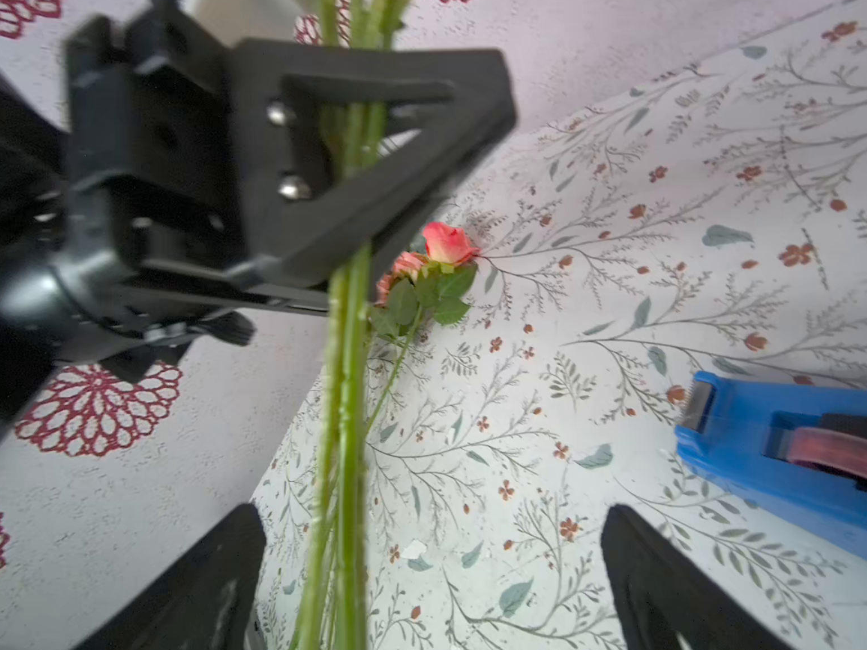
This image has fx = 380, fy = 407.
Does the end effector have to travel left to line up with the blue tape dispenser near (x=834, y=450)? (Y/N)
N.
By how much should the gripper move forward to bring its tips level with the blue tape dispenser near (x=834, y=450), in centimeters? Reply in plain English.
Ignoring sideways offset, the blue tape dispenser near (x=834, y=450) is ahead of the fingertips along the gripper's pointing direction by 4.8 cm.
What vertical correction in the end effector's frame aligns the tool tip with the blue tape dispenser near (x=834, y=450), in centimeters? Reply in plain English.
The up/down offset of the blue tape dispenser near (x=834, y=450) from the tool axis, in the gripper's own frame, is 2.3 cm down.
